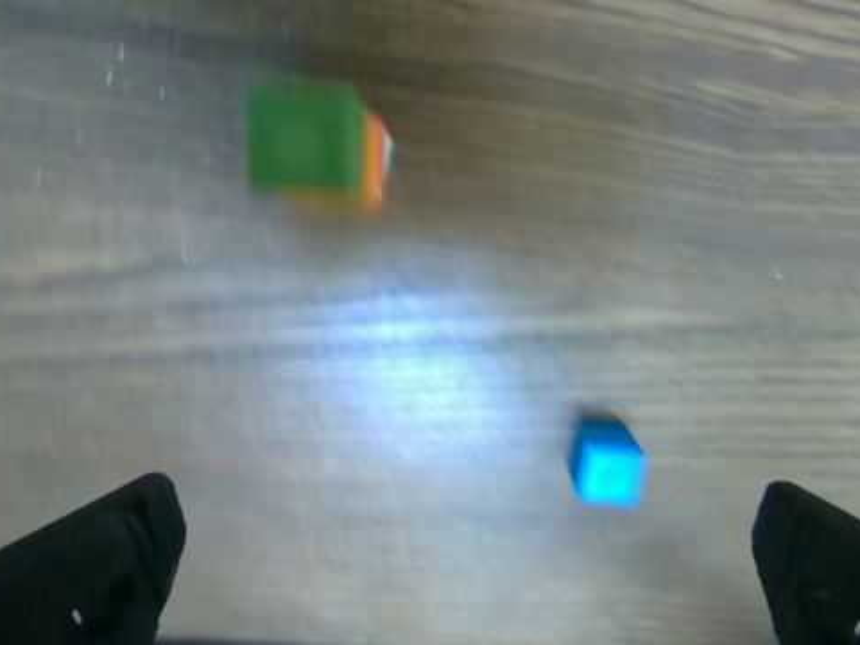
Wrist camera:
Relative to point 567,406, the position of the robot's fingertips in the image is lower.
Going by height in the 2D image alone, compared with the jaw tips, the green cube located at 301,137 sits higher.
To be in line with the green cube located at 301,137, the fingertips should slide 4.3 centimeters left.
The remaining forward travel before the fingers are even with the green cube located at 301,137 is 6.8 centimeters.
